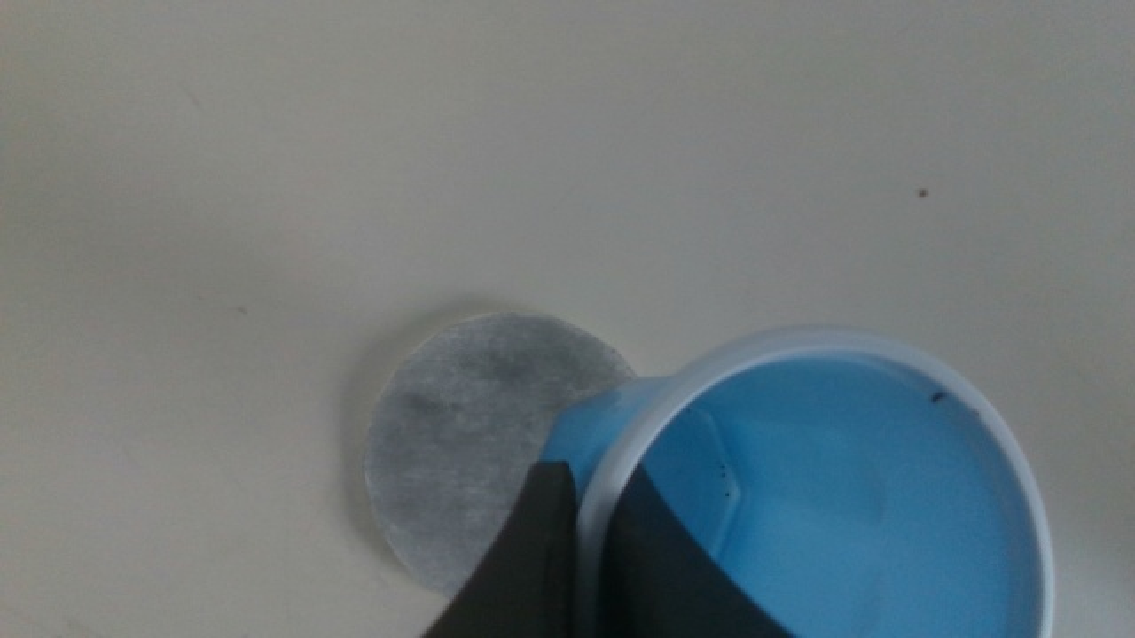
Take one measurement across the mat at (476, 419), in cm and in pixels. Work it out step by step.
True span: about 8.3 cm
Edges: (382, 534), (559, 319)
Apparent span = sqrt((559 - 382)^2 + (534 - 319)^2) = 278 px
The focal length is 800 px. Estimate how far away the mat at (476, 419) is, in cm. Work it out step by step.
Distance from the camera = focal length * true span / apparent span = 800 * 8.3 / 278 = 23.9 cm
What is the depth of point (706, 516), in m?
0.186
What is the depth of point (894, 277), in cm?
28.4
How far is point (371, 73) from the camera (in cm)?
25.2
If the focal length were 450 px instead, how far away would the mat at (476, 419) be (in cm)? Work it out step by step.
Distance from the camera = focal length * true span / apparent span = 450 * 8.3 / 278 = 13.4 cm
